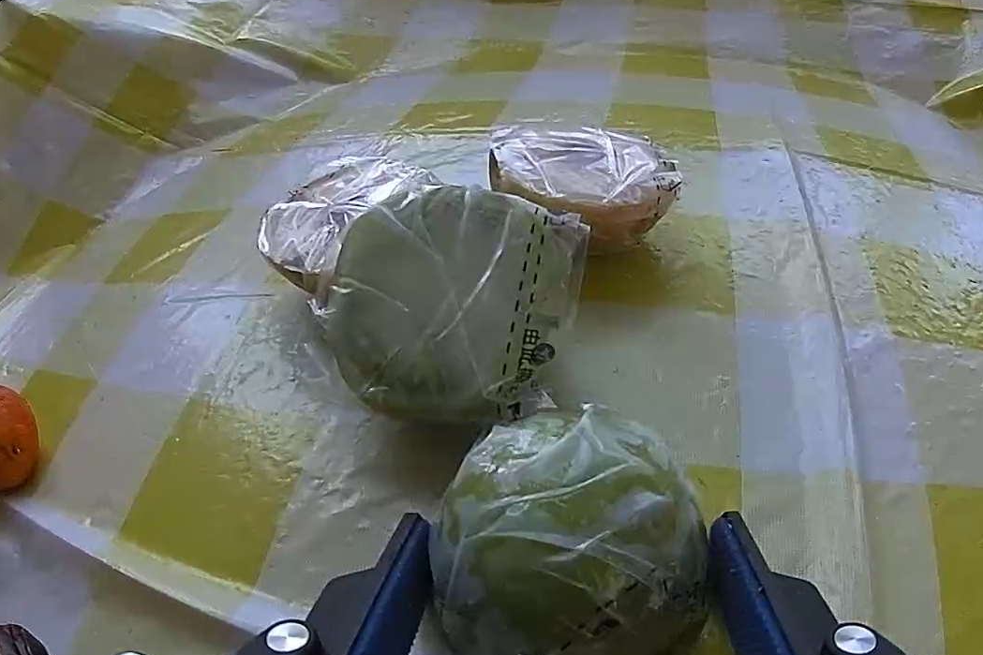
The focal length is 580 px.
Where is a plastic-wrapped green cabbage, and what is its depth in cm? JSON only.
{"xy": [569, 538], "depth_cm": 9.6}
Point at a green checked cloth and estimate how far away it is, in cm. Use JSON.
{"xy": [970, 301], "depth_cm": 18.0}
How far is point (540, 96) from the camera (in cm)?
29.9
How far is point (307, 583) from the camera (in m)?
0.122
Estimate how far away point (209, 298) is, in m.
0.194
